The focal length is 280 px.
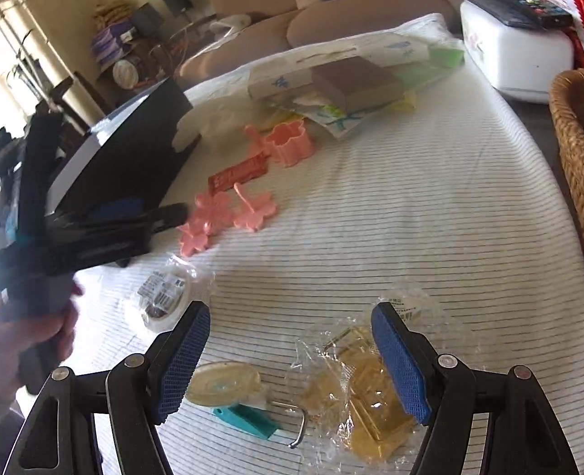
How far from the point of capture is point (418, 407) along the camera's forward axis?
6.3 centimetres

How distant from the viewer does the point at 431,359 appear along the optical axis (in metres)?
0.072

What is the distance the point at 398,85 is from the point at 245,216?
0.209 metres

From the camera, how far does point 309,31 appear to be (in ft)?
2.744

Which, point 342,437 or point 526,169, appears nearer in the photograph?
point 342,437

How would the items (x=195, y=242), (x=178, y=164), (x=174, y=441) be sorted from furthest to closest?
(x=178, y=164), (x=195, y=242), (x=174, y=441)

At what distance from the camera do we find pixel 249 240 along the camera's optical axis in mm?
251

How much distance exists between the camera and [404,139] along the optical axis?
9.83 inches

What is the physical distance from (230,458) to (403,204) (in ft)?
0.746

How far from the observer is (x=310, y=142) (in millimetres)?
286

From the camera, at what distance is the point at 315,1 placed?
1.000m

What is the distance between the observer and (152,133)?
340mm

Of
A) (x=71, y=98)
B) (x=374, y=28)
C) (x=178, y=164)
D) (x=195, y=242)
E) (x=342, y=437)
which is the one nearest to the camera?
(x=342, y=437)

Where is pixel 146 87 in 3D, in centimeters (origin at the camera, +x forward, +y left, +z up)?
(130.8, 85.7, 86.9)

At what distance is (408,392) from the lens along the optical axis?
70 mm

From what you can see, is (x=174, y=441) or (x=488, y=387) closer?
(x=488, y=387)

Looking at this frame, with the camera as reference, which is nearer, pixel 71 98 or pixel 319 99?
pixel 319 99

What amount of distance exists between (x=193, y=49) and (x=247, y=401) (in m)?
1.606

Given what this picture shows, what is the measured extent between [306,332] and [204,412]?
0.098 metres

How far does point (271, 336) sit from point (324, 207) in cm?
11.6

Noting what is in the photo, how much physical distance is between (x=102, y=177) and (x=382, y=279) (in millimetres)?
316

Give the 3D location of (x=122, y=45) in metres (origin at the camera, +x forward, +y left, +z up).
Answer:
(1.342, 1.197, 1.336)

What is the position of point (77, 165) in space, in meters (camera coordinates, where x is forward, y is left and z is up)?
(0.487, 0.494, 0.161)
